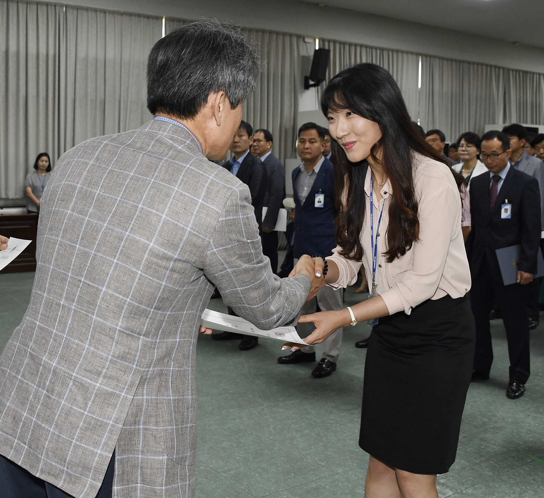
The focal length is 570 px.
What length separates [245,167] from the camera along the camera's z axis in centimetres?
484

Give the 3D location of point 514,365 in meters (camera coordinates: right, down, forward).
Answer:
(1.51, 0.73, 3.56)

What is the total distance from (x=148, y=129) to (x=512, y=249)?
302cm

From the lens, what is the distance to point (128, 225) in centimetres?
100

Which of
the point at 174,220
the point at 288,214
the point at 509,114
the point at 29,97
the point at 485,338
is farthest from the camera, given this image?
the point at 509,114

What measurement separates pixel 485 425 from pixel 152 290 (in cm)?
260

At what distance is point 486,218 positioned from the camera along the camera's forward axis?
12.1ft

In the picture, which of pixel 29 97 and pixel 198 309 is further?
pixel 29 97

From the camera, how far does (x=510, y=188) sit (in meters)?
3.56

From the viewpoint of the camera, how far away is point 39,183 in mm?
8289

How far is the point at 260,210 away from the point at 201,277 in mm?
3829

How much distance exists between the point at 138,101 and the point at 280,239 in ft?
11.5

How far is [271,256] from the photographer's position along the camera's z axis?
5.25m

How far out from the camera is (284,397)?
11.2ft

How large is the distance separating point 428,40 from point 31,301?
1211 centimetres

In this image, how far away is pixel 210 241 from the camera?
1.01m

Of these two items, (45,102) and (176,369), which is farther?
(45,102)

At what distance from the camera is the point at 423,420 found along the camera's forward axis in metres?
1.64

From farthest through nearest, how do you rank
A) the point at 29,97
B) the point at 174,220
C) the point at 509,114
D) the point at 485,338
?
the point at 509,114
the point at 29,97
the point at 485,338
the point at 174,220

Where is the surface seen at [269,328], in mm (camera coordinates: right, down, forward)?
(-6, 169, 1215)

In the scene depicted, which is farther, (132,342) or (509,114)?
(509,114)

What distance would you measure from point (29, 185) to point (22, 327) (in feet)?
25.8

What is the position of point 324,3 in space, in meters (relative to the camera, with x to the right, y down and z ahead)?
(0.93, -4.35, 10.13)
